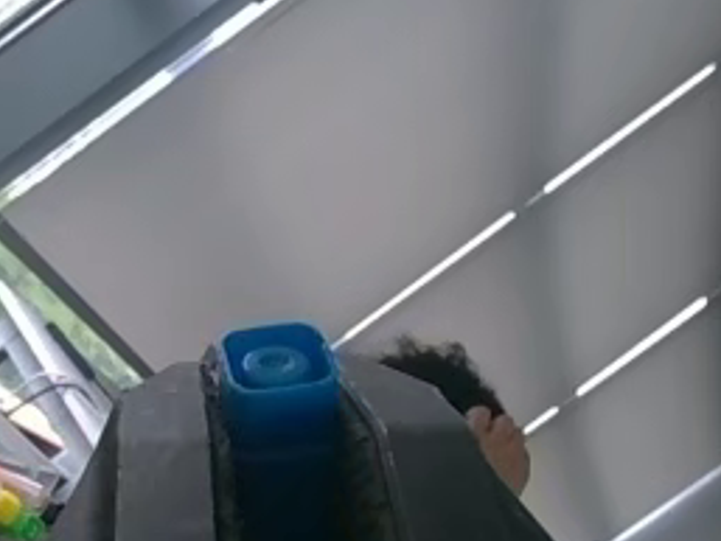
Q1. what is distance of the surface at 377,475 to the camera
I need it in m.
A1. About 0.078 m.

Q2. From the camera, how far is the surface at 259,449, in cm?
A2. It's roughly 8.7 cm from the lens.

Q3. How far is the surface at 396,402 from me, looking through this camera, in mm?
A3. 89 mm, roughly.

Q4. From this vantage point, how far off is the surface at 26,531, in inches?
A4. 13.7 in from the camera.

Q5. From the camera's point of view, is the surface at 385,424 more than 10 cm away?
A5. Nope.

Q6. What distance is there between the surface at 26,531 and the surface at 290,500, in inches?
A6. I'd say 11.3 in.

